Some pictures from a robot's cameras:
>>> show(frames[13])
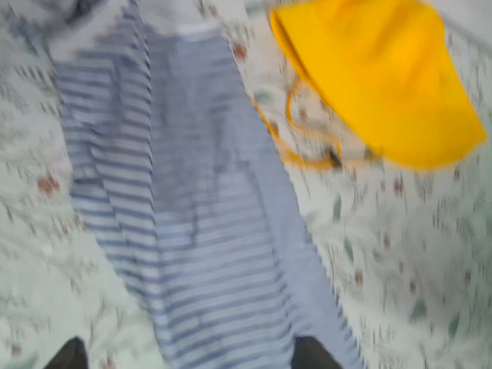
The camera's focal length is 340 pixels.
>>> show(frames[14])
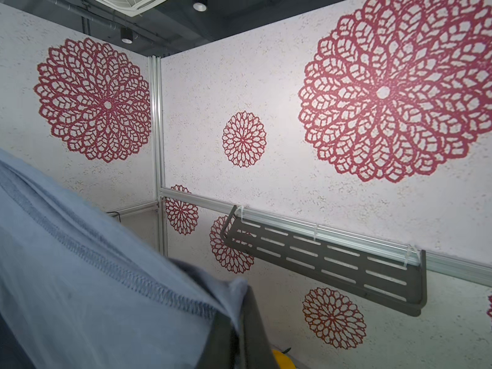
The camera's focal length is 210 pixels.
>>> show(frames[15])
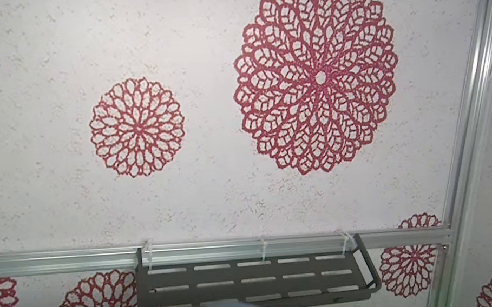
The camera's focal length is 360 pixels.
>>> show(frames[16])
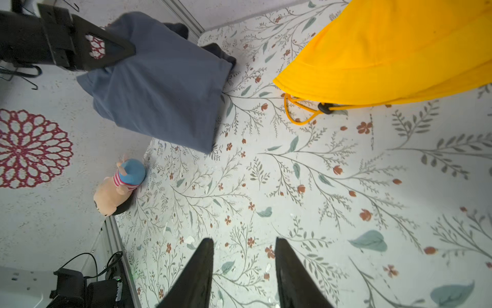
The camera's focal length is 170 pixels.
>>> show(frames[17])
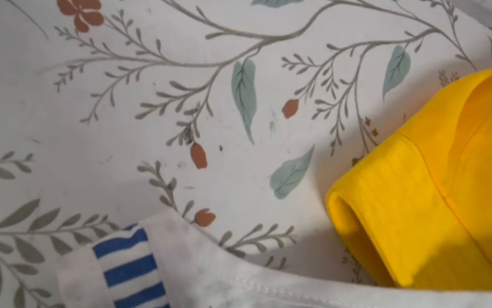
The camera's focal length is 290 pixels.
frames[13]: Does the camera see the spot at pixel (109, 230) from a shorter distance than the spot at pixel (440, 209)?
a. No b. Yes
b.
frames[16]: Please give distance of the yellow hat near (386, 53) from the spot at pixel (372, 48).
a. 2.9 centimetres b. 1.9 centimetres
b.
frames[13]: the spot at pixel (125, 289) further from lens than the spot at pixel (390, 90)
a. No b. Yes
a.
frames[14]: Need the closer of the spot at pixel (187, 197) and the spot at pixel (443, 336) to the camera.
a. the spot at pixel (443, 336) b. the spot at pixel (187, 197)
a.
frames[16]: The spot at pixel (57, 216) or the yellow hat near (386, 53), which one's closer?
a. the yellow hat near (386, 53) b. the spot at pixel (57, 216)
a.
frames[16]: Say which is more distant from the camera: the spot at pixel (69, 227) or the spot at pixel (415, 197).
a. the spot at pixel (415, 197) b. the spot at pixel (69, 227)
b.
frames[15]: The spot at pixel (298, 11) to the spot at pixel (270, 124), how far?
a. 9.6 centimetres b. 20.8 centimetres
b.
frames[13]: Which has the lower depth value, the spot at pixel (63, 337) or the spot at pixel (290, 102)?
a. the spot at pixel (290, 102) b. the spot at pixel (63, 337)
b.
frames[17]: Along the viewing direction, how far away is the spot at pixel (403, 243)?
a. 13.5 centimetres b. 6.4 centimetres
a.
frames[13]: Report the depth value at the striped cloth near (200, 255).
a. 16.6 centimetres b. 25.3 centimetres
b.
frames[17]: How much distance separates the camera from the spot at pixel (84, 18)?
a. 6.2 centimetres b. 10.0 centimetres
b.
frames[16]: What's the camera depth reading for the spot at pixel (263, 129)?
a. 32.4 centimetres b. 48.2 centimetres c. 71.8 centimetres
a.
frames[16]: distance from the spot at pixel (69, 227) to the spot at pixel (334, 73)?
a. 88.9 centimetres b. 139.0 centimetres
a.
